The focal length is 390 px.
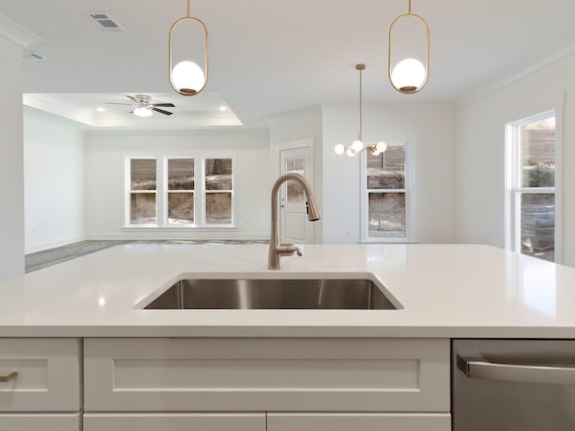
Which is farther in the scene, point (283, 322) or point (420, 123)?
point (420, 123)

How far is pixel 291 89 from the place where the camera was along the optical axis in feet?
18.5

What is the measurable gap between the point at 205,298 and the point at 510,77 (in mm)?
5006

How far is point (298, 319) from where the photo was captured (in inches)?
32.9

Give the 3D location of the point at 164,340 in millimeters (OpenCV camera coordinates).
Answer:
(-254, 259, 804)

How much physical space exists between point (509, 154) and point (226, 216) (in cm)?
635

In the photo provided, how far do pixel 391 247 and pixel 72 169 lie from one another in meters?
8.88

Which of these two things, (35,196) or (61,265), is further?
(35,196)

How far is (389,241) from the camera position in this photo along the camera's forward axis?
6.60m

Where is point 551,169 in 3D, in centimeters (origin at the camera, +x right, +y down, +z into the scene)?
(293, -52, 431)

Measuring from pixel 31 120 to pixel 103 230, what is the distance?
117 inches

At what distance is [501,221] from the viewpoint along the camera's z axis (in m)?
5.08

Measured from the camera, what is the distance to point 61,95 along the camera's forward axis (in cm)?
679

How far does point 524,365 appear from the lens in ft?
2.54

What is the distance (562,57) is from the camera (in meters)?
3.94

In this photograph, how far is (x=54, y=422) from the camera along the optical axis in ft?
2.62

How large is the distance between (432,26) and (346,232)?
146 inches

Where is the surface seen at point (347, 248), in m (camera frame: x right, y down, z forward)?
(0.29, 0.16, 1.87)

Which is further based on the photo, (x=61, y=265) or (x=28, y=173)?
(x=28, y=173)

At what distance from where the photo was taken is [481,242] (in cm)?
566

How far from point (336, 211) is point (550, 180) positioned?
10.2 feet

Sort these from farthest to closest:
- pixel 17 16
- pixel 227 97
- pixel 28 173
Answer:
pixel 28 173 > pixel 227 97 > pixel 17 16

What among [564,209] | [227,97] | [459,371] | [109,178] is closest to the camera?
[459,371]
